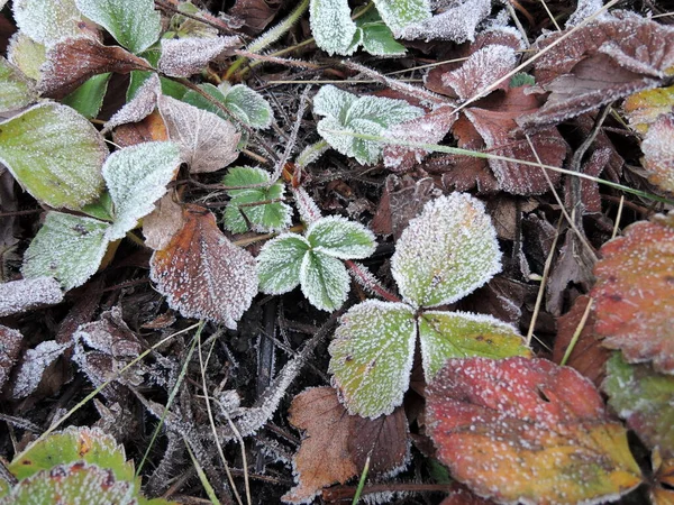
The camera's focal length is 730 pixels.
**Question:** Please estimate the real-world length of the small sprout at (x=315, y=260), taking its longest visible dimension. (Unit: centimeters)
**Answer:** around 5.1 centimeters

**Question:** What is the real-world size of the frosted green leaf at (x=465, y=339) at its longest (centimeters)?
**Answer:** around 4.0 centimeters

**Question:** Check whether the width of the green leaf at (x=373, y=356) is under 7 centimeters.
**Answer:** yes

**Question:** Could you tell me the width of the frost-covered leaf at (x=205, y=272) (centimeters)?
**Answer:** around 4.4 centimeters

